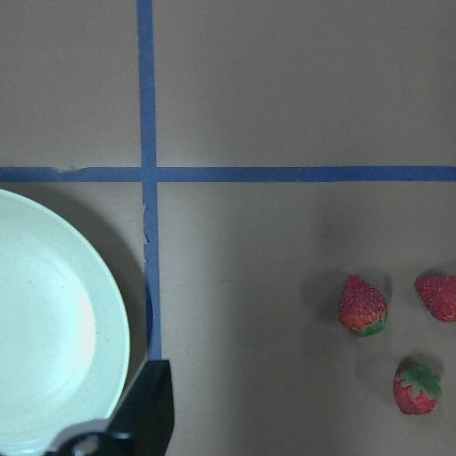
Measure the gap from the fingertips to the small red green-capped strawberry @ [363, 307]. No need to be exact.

Around 6 in to the small red green-capped strawberry @ [363, 307].

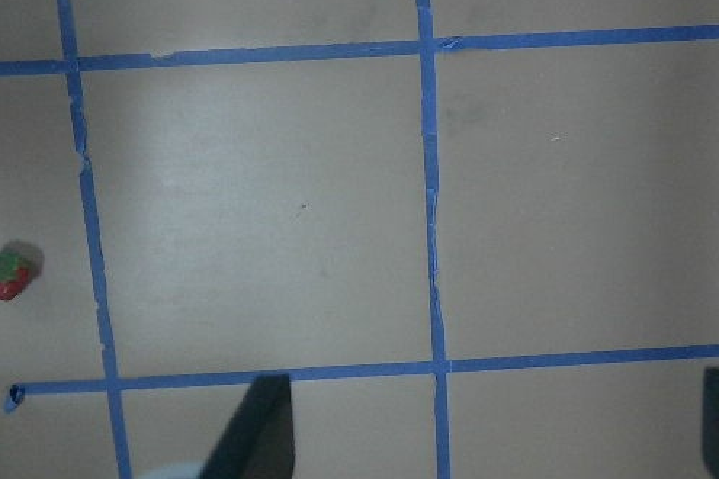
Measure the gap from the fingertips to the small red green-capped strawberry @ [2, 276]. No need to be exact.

Around 17 in to the small red green-capped strawberry @ [2, 276].

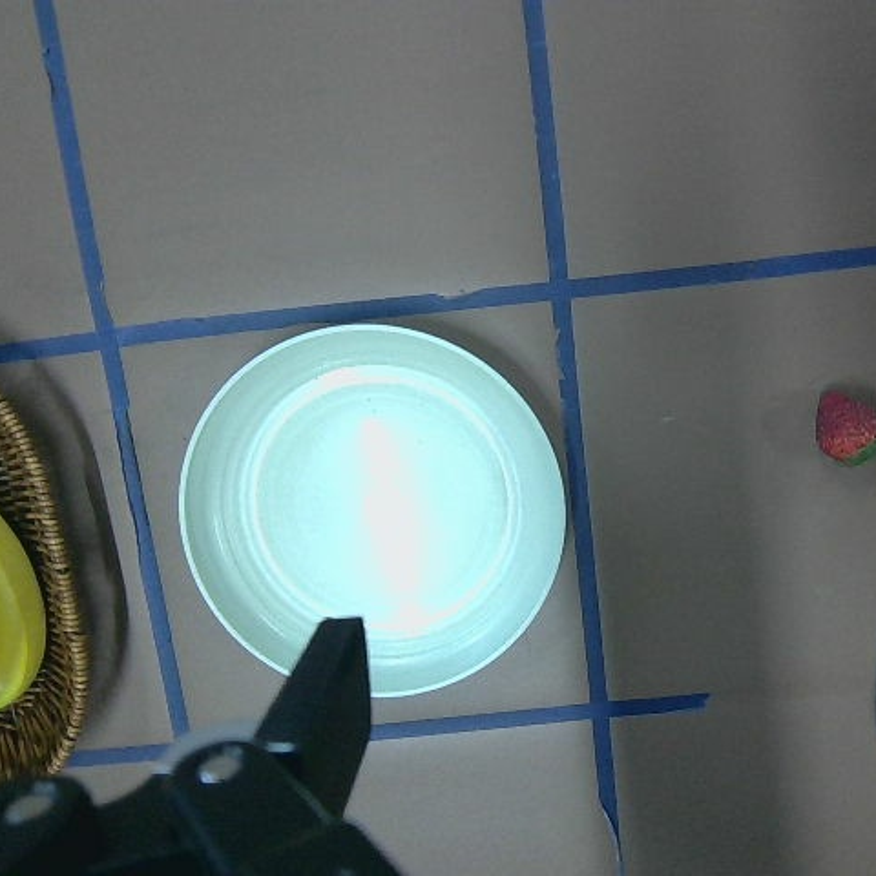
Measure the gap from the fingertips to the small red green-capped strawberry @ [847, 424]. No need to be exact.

Around 12 in to the small red green-capped strawberry @ [847, 424].

